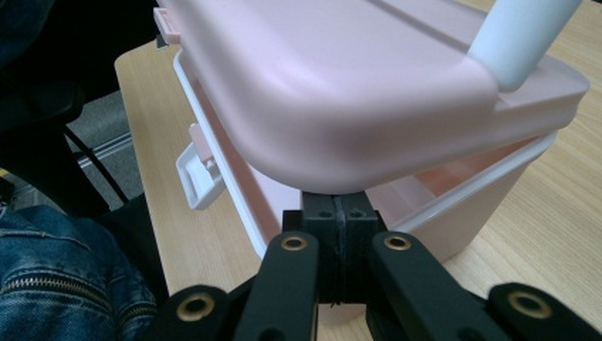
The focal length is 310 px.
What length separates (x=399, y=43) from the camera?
3.86 inches

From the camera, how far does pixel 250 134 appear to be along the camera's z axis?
8.9 cm

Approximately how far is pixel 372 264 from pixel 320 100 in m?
0.041

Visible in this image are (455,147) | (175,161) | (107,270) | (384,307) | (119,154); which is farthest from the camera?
(119,154)

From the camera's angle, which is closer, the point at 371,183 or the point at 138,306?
the point at 371,183

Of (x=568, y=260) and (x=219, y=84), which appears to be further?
(x=568, y=260)

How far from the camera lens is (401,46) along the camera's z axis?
9.7 centimetres

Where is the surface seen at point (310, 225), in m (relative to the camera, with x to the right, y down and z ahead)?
(0.003, 0.014, 0.078)

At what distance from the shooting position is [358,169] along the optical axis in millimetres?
85

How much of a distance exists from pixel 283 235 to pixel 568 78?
137 mm

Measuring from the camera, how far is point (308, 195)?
3.53 inches

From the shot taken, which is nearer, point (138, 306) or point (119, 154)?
point (138, 306)

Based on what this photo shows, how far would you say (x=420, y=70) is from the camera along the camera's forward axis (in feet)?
0.279

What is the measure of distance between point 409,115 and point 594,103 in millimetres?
345

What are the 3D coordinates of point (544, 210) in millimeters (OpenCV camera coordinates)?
(199, 32, 248)

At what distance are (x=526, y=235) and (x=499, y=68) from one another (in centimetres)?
20.5

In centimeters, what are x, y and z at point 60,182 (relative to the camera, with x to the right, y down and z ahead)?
(-37.9, 1.8, 48.4)

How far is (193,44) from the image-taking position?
0.135 meters

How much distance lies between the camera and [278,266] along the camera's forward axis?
0.207 feet

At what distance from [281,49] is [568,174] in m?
0.298

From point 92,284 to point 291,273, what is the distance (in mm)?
256

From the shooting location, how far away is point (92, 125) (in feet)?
4.844

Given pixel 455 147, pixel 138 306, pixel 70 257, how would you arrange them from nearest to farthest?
pixel 455 147 → pixel 70 257 → pixel 138 306
